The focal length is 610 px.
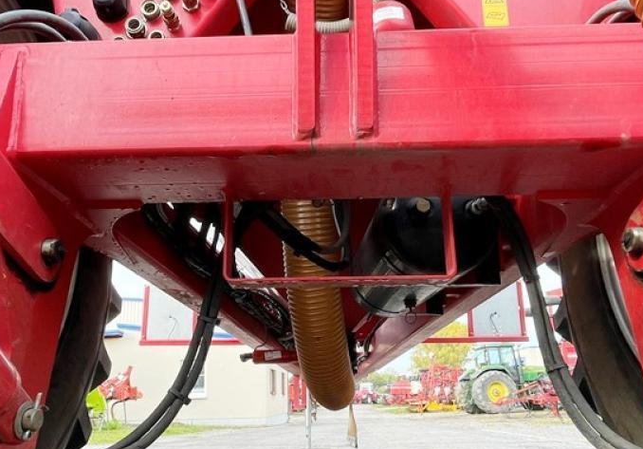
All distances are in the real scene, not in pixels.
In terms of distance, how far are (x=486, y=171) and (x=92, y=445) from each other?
29.6 feet

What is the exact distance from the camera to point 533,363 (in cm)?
2522

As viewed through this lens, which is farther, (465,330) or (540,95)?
(465,330)

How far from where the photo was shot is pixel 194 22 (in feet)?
4.01

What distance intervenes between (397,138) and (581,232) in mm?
515

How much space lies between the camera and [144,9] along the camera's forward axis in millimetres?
1202

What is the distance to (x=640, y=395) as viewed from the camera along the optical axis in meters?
1.17

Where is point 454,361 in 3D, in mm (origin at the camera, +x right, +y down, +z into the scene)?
(6700, 6827, 29973)

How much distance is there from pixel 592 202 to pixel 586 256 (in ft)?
1.23

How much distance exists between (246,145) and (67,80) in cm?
29

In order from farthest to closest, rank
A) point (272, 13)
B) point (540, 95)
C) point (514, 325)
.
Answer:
point (514, 325), point (272, 13), point (540, 95)

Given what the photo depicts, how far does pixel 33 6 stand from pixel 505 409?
56.7 feet

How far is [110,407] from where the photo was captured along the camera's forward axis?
1354 cm

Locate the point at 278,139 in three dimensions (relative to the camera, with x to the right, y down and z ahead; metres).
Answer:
(-0.06, -0.11, 0.81)

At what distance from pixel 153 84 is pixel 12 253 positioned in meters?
0.31

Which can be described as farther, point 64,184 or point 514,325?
point 514,325

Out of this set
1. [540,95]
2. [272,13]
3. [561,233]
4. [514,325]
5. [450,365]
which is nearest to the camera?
[540,95]

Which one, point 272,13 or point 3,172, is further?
point 272,13

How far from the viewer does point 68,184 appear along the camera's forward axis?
0.94m

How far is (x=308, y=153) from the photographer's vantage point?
82 centimetres

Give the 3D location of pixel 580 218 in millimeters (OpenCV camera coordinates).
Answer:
(457, -10, 1046)

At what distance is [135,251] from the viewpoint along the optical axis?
126 centimetres

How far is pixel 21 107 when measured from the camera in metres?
0.88
